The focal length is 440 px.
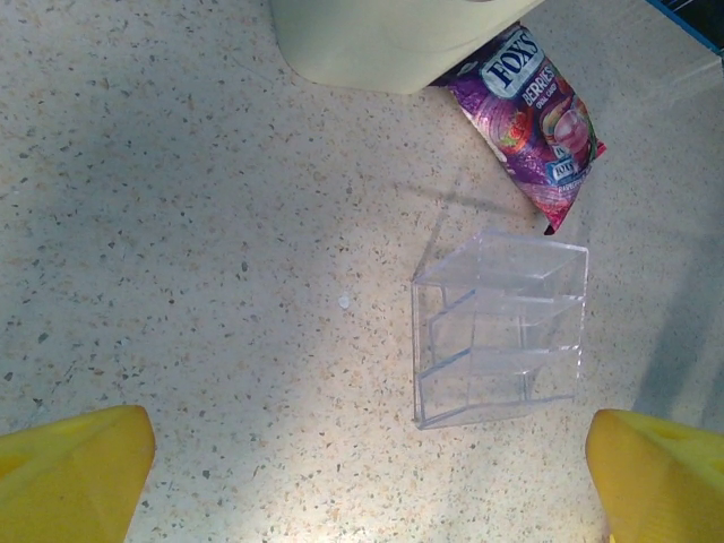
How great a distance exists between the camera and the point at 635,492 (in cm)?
7.8

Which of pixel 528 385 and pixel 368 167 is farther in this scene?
pixel 528 385

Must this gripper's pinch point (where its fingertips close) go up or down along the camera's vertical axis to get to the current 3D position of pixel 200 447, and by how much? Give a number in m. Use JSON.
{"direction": "down", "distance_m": 0.052}

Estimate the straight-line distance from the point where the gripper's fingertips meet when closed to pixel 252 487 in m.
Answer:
0.161

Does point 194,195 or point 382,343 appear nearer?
point 194,195

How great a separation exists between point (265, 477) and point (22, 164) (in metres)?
0.188

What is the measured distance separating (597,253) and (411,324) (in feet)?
0.768

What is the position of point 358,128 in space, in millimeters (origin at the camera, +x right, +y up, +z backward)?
(-3, 95, -293)

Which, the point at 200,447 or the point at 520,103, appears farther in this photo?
the point at 520,103

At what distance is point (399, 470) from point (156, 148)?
23.0 centimetres

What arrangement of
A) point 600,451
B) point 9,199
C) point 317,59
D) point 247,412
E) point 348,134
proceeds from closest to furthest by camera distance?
point 600,451
point 9,199
point 247,412
point 317,59
point 348,134

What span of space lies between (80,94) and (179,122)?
4.5cm

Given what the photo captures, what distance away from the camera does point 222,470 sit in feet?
0.713

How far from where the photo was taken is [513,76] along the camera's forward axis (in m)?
0.338

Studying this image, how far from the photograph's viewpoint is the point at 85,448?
0.074m

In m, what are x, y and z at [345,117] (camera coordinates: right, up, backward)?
(-0.011, 0.101, -0.289)

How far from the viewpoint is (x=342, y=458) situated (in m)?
0.251

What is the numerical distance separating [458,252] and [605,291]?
21.6 centimetres

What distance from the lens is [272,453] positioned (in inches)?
9.10

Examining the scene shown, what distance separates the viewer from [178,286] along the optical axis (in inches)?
8.66

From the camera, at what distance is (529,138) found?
0.331 m

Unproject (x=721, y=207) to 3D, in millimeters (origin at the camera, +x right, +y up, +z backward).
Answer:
(481, 85, -583)

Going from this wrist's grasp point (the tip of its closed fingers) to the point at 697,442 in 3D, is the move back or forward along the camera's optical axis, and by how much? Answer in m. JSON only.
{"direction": "back", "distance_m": 0.020}

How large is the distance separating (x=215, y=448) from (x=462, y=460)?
0.541ft

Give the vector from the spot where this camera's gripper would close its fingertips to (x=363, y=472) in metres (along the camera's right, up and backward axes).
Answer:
(0.000, -0.084, -0.164)

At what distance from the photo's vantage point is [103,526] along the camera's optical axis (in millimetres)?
79

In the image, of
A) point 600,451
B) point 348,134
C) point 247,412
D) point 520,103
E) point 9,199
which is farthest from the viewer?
point 520,103
